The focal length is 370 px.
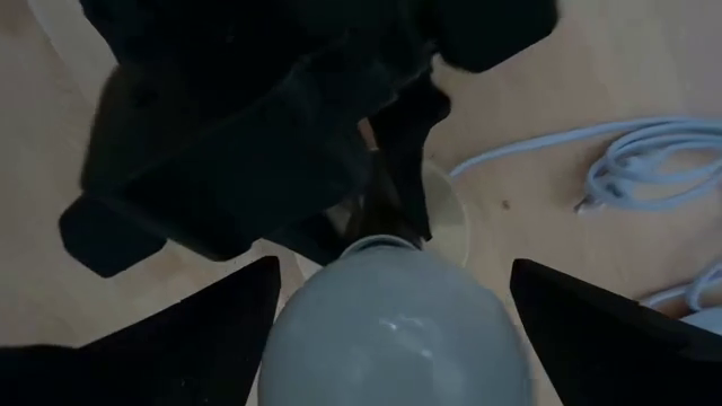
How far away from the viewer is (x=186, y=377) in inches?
2.45

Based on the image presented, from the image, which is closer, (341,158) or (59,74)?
(341,158)

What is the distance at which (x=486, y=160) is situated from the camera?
0.674 feet

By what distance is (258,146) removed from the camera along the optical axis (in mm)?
67

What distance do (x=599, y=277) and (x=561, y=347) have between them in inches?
6.18

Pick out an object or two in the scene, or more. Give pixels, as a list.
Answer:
- bulb [388, 327]

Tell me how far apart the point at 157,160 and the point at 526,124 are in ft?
0.627

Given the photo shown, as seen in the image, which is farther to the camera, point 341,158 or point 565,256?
point 565,256

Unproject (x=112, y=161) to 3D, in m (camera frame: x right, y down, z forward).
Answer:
(-0.047, -0.008, 0.069)

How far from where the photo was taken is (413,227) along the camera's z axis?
0.168 metres

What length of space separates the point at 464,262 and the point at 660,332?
15.3 cm

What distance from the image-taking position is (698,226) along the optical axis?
207 mm

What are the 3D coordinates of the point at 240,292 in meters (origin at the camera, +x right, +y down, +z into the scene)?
(-0.027, 0.019, 0.081)

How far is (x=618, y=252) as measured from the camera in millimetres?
210

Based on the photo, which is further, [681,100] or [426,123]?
[681,100]

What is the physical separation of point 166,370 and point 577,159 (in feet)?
0.710

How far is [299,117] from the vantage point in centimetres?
6.5

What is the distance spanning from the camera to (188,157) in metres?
0.065
